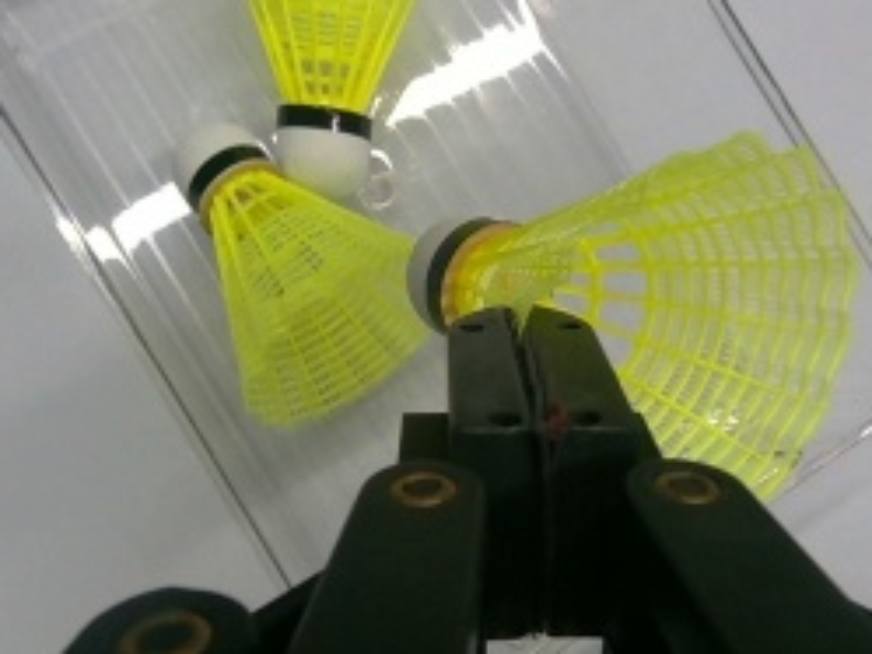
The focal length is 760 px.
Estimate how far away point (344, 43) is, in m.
0.206
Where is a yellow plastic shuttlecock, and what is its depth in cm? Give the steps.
Pixel: (327, 327)
Endpoints: (220, 286), (398, 231)
Apparent size = √((398 − 220)² + (286 − 231)²) = 186 px
Physical size ≈ 5.0 cm
Distance = focal length × physical size / apparent size = 760 × 5.0 / 186 = 20.4 cm
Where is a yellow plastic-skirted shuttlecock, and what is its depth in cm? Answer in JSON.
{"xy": [330, 40], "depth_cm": 20.4}
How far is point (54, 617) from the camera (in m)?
0.212
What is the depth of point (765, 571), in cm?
6.7
